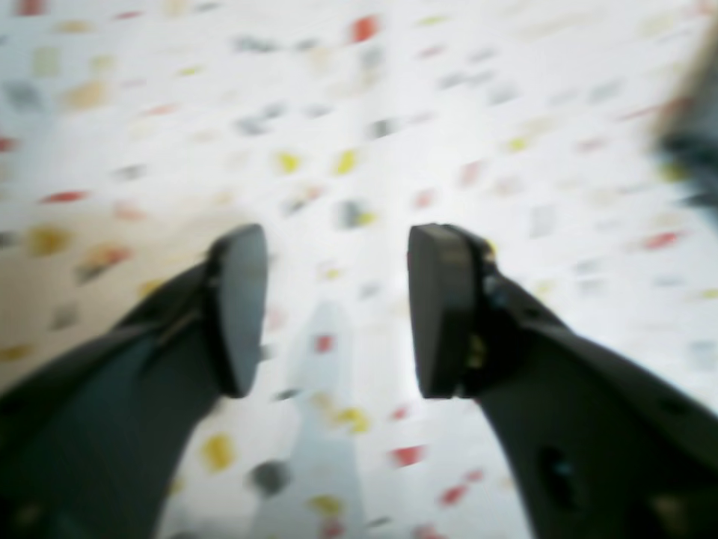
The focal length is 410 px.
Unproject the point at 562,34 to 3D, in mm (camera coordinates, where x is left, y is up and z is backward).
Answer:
(-100, 116, -204)

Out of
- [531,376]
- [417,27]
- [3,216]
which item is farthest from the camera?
[417,27]

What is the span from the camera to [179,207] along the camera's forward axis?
0.562 feet

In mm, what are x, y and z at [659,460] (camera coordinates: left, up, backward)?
(-38, -24, -51)

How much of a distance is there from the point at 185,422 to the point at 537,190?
0.587ft

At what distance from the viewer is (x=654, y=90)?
209 mm

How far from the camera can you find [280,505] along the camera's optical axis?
164 millimetres

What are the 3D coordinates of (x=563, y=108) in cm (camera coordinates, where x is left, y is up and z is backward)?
(-9.9, 7.8, -20.1)

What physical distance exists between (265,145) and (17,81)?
0.350ft

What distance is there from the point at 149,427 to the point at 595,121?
22.6 cm

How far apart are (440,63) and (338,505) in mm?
204

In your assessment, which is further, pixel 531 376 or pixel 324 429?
pixel 324 429

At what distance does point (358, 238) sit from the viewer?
0.594ft

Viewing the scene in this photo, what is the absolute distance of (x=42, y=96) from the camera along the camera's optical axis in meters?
0.167

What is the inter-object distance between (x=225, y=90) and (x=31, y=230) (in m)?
0.100

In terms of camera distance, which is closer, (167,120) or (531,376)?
(531,376)

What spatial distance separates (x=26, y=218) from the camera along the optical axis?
0.161m

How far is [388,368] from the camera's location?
0.581 feet

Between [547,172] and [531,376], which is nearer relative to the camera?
[531,376]

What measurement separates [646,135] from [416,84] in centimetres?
11.9

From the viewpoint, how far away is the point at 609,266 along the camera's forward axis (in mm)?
199

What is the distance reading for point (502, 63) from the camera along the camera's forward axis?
0.651 feet

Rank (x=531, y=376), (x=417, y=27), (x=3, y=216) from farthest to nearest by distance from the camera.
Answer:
(x=417, y=27) > (x=3, y=216) > (x=531, y=376)
